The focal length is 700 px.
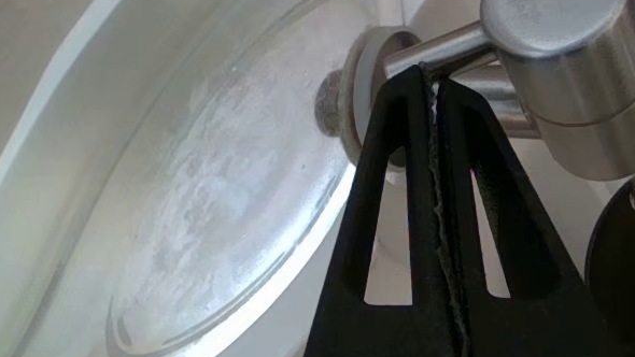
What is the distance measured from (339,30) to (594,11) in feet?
0.238

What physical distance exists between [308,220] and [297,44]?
40 millimetres

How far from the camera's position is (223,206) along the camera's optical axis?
159 millimetres

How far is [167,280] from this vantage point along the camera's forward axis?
15.8cm

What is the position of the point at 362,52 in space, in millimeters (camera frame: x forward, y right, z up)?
(151, 10, 27)

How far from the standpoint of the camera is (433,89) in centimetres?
11.9

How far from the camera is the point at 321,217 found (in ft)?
0.527

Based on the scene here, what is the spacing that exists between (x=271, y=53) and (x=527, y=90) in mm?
64

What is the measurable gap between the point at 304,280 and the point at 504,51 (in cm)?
7.2

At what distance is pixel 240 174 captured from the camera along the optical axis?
0.159 metres

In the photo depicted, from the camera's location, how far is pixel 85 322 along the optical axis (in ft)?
0.520

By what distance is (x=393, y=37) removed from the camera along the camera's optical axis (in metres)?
0.152

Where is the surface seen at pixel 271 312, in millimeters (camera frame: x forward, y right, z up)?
(157, -10, -29)

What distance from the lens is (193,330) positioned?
16.0cm

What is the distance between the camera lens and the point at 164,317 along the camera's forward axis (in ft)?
0.523

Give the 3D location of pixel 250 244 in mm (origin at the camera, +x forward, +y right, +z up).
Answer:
(159, -15, -14)
